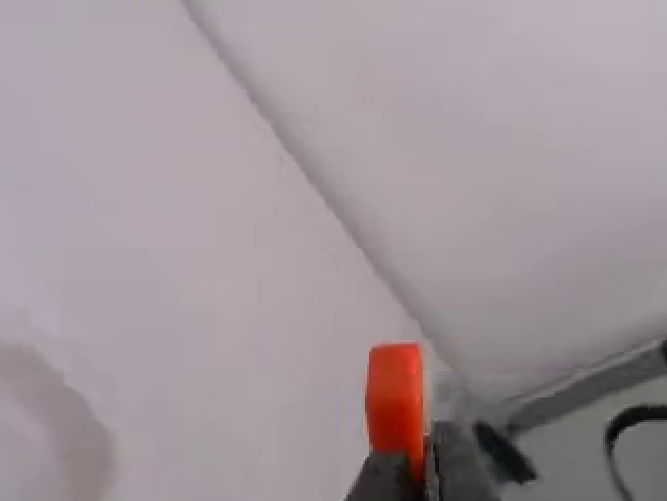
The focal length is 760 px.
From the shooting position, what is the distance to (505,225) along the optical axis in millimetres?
952

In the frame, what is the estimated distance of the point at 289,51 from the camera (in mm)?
946

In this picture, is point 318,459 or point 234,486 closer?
point 234,486

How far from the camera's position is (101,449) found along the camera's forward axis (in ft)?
1.796

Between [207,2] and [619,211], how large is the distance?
1.892ft

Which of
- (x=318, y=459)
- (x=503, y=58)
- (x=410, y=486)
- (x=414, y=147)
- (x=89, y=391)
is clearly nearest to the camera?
(x=410, y=486)

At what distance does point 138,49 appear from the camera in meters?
0.842

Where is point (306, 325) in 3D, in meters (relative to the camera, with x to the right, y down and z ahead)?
(-0.028, 0.082, 0.852)

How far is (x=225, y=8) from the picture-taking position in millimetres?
948

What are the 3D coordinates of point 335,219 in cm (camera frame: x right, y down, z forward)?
(0.4, -4.2, 101.5)

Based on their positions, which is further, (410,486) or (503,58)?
(503,58)

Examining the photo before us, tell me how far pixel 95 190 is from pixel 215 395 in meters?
0.212

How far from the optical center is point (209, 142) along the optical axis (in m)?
0.870

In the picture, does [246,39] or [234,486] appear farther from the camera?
[246,39]

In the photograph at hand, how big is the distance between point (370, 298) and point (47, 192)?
0.454 m

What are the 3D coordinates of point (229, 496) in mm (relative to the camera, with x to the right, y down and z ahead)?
(-85, 203, 655)

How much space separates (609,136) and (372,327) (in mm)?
374

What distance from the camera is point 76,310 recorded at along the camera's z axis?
620mm

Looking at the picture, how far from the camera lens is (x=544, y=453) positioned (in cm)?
103.7

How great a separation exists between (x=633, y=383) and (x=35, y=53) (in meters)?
0.785

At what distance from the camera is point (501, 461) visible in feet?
3.231

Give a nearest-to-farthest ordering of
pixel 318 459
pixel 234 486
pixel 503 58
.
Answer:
pixel 234 486 → pixel 318 459 → pixel 503 58

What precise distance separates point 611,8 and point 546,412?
534 millimetres
